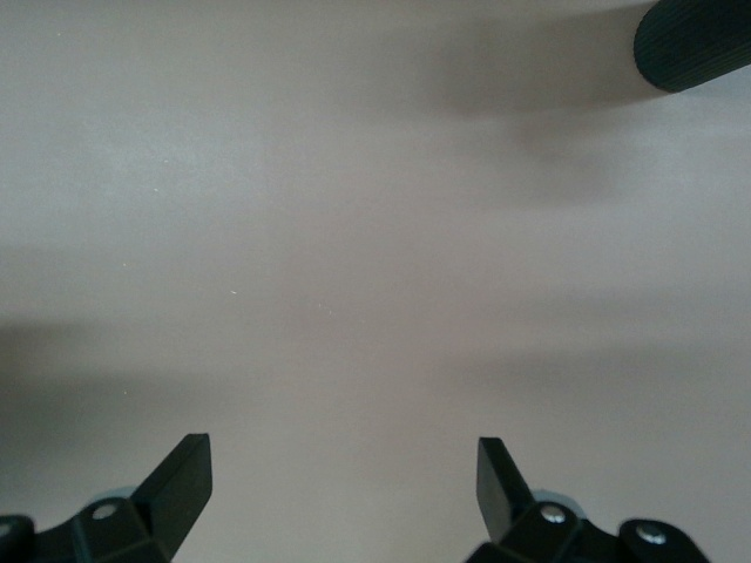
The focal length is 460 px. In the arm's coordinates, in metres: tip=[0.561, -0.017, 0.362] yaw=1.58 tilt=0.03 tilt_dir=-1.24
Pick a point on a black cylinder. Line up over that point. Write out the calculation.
Black cylinder: at (692, 41)
Spot straight below the gripper: (376, 295)
Offset right in the picture ≈ 0.278 m
Offset up in the picture ≈ 0.233 m
Picture right, in the arm's axes = (cos(yaw), sin(yaw)) = (cos(1.58), sin(1.58)) = (-0.009, 1.000)
Picture up, in the arm's axes = (-sin(yaw), cos(yaw)) = (-1.000, -0.009)
Move = offset right × picture right + offset up × picture up = 0.278 × (-0.009, 1.000) + 0.233 × (-1.000, -0.009) = (-0.236, 0.276) m
Target = tip + move = (0.561, -0.017) + (-0.236, 0.276) = (0.325, 0.259) m
Length of the move = √((-0.236)² + 0.276²) = 0.363 m
Lined up before the move (within 0.02 m)? 0.363 ≥ 0.02, so no
